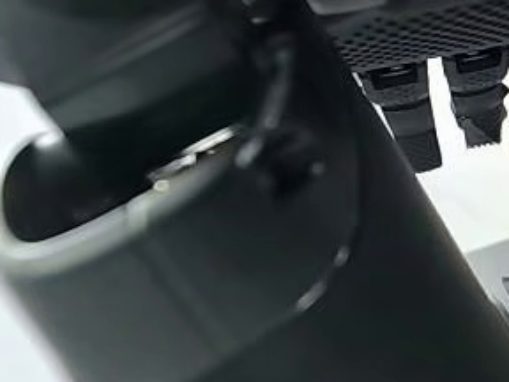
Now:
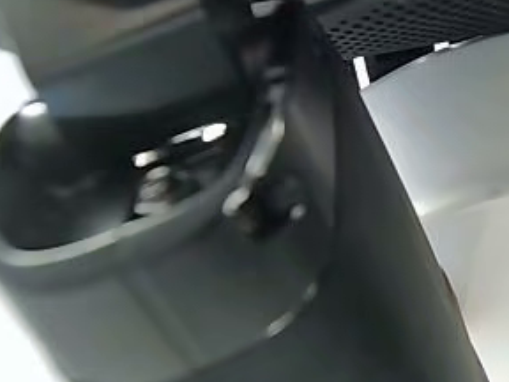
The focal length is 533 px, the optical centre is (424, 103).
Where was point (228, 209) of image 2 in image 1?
moved
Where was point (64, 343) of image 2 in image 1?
on the gripper
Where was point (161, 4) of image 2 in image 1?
moved
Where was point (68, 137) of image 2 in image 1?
on the gripper
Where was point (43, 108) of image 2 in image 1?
on the gripper
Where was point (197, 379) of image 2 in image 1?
on the gripper
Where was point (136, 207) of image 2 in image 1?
on the gripper
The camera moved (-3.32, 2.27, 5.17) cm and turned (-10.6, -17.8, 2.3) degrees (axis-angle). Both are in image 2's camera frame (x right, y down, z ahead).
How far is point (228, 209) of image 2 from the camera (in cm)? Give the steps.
Same point in image 1: it moved, so can't triangulate
Depth by eye ≈ 5.2 cm
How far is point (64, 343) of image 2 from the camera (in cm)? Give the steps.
Same point in image 1: it moves with the camera, so can't triangulate
Depth by eye ≈ 5.7 cm
